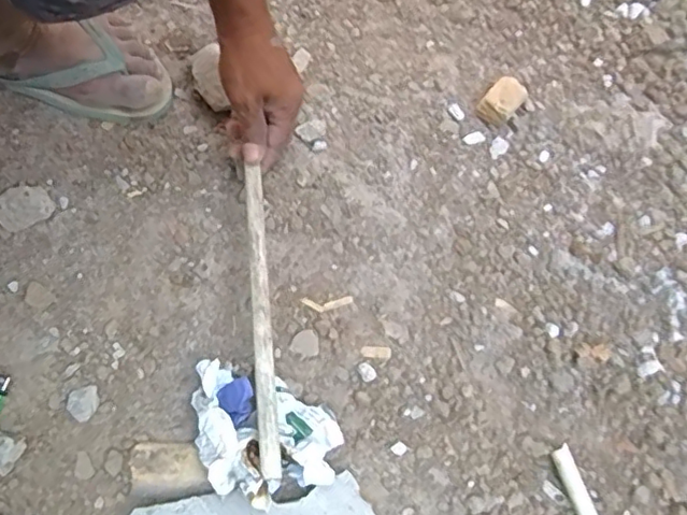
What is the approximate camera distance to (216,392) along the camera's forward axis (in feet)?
1.703

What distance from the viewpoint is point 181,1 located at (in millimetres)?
702

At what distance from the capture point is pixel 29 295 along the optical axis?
52.0 centimetres

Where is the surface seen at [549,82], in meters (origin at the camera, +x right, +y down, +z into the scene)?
(0.228, -0.203, 0.784)

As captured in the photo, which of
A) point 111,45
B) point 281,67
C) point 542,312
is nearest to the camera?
point 281,67

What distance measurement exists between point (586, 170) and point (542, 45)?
0.558 feet

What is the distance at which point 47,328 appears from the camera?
53.5 cm

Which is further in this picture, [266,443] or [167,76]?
[167,76]

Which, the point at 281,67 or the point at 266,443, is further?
the point at 281,67

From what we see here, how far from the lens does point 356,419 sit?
1.936ft

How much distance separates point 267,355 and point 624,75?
1.833 ft

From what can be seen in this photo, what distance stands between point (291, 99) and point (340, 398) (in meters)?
0.277

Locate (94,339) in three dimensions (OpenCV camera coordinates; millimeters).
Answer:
(-229, 75, 538)

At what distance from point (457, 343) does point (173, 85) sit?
39.6 cm

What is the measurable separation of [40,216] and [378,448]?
383mm

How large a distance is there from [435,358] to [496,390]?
0.213 feet

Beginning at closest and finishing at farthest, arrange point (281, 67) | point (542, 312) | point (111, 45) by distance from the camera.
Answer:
point (281, 67) < point (111, 45) < point (542, 312)

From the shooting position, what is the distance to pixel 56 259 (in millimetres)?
553

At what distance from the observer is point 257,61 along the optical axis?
53.0cm

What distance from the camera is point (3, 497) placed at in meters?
0.486

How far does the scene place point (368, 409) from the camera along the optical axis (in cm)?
59.7

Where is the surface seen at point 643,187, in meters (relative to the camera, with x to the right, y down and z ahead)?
(0.309, -0.075, 0.747)
